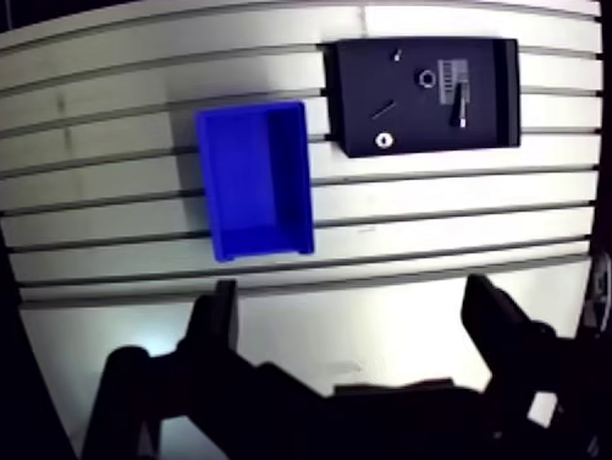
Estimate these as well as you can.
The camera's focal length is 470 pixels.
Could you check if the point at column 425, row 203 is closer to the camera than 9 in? No.
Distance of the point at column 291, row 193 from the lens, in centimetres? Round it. About 51 cm from the camera.
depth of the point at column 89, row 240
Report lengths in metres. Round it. 0.53 m, roughly.
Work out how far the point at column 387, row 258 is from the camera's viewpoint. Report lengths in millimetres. Depth: 570 mm.
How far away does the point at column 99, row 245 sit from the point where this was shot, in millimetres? The depth is 530 mm.
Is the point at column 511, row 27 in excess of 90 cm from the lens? No.
